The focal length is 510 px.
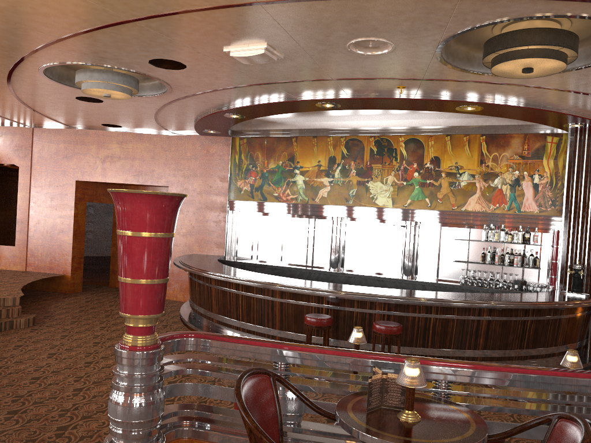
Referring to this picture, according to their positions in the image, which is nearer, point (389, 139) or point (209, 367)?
point (209, 367)

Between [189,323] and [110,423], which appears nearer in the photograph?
[110,423]

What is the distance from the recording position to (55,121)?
10548 mm

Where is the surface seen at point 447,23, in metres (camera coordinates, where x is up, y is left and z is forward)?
(1.68, -1.24, 4.20)

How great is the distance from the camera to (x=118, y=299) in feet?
35.1

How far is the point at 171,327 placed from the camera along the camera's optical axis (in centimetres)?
844

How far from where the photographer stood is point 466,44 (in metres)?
5.22

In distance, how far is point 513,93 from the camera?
6213mm

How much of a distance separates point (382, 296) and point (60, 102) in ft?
20.3

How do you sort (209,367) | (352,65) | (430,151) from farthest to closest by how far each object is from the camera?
1. (430,151)
2. (352,65)
3. (209,367)

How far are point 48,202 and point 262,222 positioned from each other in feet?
15.6

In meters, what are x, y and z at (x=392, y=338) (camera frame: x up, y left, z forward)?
(-1.41, -1.24, 6.55)

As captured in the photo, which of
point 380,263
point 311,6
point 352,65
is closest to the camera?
point 311,6

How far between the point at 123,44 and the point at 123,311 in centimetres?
370

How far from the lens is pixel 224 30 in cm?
468

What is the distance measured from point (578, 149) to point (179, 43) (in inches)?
246

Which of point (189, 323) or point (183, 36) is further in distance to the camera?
point (189, 323)

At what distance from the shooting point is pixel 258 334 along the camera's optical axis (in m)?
7.27

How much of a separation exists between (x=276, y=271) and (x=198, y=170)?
276 cm

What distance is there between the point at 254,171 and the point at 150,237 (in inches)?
323

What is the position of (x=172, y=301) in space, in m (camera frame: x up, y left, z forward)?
(-1.55, 2.61, 10.90)

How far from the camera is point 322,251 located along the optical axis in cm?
1012

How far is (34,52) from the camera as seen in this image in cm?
569
